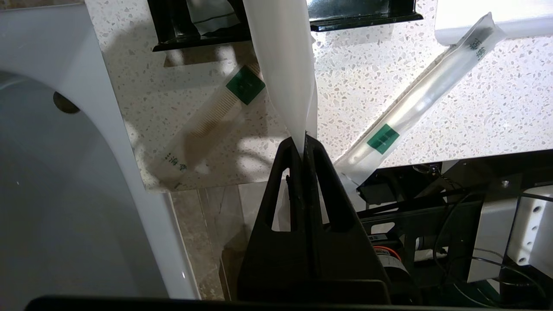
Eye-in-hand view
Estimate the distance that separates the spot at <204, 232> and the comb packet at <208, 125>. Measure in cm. 43.0 cm
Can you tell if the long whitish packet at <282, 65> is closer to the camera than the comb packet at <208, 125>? yes
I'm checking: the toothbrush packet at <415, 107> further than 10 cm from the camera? yes
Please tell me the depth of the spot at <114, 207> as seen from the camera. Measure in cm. 104.8 cm
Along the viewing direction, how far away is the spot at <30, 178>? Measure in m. 0.962 m
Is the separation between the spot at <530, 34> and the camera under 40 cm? yes
